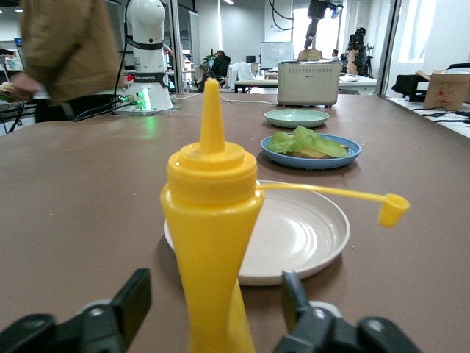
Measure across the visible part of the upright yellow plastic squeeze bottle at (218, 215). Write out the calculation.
Physical span: about 3.8 cm
Opposite edges: (164, 213), (257, 218)
Span in pixels = sqrt((257 - 164)^2 + (218 - 213)^2) = 93 px
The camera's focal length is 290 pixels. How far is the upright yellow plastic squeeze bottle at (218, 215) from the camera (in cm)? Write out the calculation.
Distance from the camera = focal length * physical span / span in pixels = 290 * 3.8 / 93 = 11.8 cm
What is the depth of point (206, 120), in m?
0.12
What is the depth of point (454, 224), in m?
0.34
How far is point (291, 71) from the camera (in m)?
1.16
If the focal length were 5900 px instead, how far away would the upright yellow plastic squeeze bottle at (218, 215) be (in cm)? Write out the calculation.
Distance from the camera = focal length * physical span / span in pixels = 5900 * 3.8 / 93 = 241.1 cm
